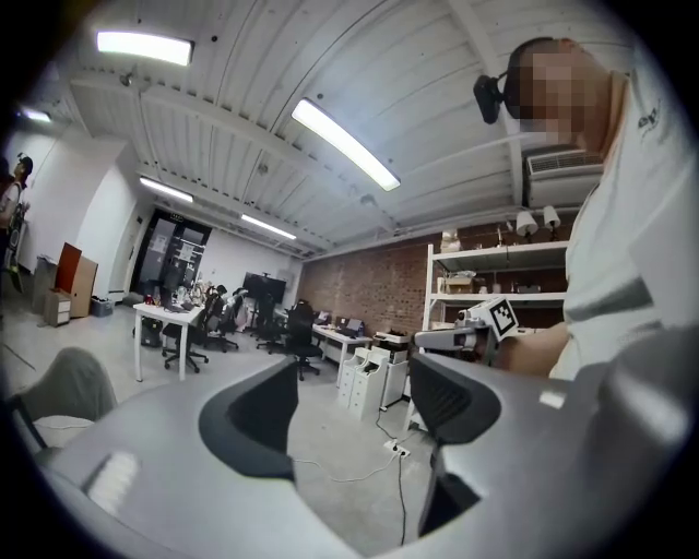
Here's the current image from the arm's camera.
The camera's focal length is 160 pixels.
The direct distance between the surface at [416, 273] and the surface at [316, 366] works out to 8ft.
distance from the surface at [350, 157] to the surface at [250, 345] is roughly 13ft
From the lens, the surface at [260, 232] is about 13ft away.
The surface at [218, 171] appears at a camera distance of 7ft.
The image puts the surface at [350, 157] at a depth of 4ft.
